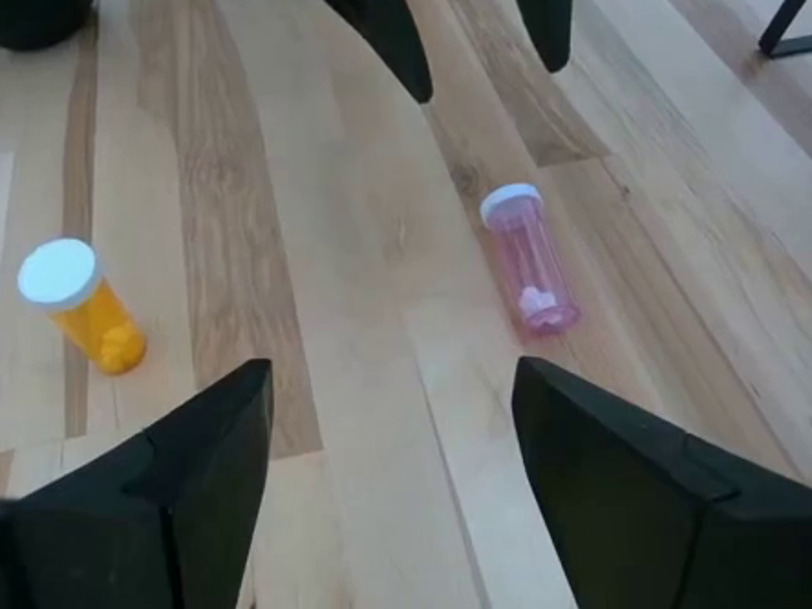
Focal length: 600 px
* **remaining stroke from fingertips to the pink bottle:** 142 millimeters
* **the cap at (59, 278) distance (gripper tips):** 139 millimeters
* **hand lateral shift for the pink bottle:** right: 72 millimeters
